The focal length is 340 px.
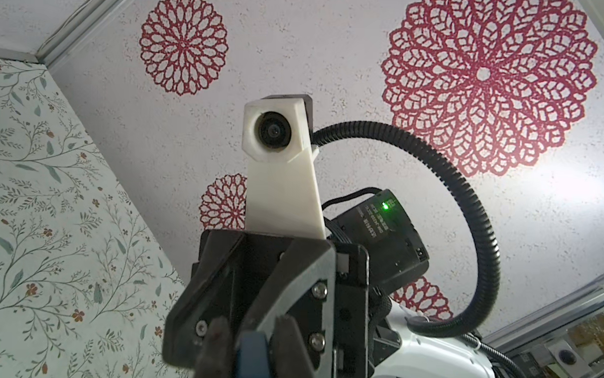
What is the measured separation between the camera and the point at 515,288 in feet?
2.578

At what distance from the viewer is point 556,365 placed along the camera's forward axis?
770 mm

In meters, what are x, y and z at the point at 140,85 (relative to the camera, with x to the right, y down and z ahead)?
(-0.374, -0.223, 0.714)

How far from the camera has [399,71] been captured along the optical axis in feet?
2.260

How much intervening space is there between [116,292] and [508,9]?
33.62 inches

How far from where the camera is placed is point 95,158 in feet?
2.181

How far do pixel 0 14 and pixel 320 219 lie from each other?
0.730 m

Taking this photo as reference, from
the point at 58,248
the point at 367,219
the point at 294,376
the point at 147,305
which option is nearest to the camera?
the point at 294,376

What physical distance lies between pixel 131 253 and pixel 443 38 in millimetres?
722

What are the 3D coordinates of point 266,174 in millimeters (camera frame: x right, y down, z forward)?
(-22, -9, 194)

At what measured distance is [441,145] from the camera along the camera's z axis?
2.367 feet

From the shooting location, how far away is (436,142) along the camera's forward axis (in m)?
0.720

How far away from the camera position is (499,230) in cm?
75.7

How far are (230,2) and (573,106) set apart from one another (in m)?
0.693

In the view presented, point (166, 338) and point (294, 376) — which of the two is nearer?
point (294, 376)

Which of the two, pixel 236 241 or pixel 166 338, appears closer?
pixel 166 338

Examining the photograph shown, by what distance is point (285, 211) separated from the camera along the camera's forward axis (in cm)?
19.6

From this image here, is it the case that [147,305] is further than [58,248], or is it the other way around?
[147,305]

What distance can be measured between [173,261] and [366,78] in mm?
589

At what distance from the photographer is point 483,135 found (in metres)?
0.713

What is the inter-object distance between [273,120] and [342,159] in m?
0.553

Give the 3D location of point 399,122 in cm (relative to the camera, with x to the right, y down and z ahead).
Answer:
(19.5, -13.0, 71.3)

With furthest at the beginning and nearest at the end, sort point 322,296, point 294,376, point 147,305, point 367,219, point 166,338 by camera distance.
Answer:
point 147,305 > point 367,219 > point 322,296 > point 166,338 > point 294,376
